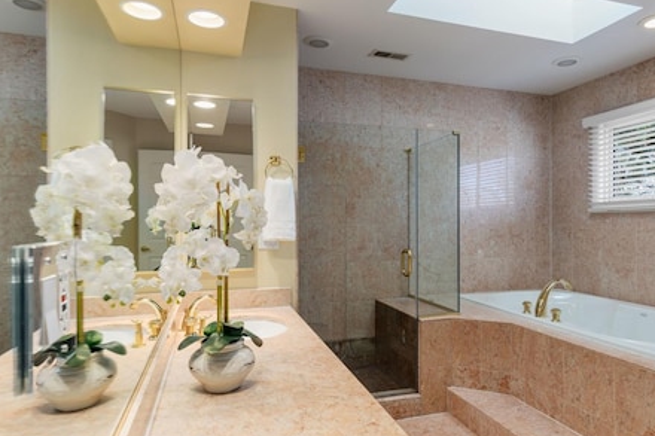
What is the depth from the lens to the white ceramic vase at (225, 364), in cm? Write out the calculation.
Edge pixels: (188, 365), (254, 365)
True span across the line of sight ≈ 17.5 cm
Span in pixels = 254 - 188 = 66 px
Focal length ≈ 410 px
Depth = focal length · true span / span in pixels = 410 · 17.5 / 66 = 108.7 cm
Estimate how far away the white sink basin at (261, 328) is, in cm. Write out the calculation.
Edge pixels: (243, 326), (287, 329)
True span across the line of sight ≈ 20.2 cm
Span in pixels = √((287 - 243)² + (329 - 326)²) = 44 px
Depth = focal length · true span / span in pixels = 410 · 20.2 / 44 = 188.2 cm
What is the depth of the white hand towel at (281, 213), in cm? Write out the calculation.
Edge pixels: (278, 178), (278, 242)
True span across the line of sight ≈ 35.5 cm
Span in pixels = 242 - 178 = 64 px
Depth = focal length · true span / span in pixels = 410 · 35.5 / 64 = 227.4 cm
